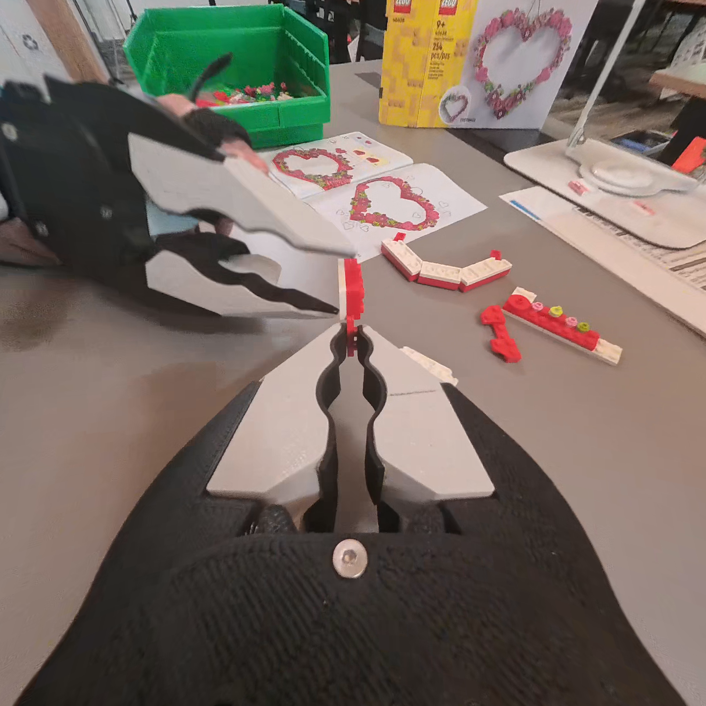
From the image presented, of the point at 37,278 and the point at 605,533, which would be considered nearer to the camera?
the point at 605,533

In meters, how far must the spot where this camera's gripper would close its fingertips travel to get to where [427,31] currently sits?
0.448

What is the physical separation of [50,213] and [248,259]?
0.296 ft

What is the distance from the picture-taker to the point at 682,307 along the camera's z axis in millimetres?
230

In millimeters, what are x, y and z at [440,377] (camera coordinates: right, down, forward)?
(55, 15, 187)

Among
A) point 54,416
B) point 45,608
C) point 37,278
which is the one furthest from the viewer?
point 37,278

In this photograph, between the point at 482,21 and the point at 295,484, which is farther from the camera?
the point at 482,21

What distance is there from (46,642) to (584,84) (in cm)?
504.4

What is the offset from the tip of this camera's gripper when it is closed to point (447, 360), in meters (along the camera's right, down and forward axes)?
(0.065, 0.019, 0.050)

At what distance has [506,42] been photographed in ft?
1.222

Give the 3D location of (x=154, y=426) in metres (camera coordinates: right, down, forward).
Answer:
(-0.117, 0.043, 0.175)

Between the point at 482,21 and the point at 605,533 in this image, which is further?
the point at 482,21

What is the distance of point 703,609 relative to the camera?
0.419 ft

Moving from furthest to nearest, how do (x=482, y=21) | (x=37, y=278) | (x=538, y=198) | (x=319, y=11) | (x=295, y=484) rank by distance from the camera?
(x=319, y=11) > (x=482, y=21) > (x=538, y=198) > (x=37, y=278) > (x=295, y=484)

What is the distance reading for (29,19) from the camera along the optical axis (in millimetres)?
2249

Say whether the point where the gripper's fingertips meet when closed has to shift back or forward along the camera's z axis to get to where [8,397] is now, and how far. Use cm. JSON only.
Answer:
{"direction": "forward", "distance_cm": 3.1}

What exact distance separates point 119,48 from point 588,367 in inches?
236.88

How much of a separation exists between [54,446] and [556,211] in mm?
457

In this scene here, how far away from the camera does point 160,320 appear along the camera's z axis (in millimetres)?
224

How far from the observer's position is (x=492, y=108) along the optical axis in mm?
426

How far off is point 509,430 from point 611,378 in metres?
0.086

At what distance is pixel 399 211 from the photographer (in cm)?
30.9

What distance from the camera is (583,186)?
0.328 meters

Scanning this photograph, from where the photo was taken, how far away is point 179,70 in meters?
0.500

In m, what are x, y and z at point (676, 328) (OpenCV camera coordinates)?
(0.240, -0.018, 0.220)

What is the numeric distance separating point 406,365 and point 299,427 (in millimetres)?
44

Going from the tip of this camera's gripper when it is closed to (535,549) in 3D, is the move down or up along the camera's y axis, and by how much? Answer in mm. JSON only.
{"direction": "down", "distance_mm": 50}
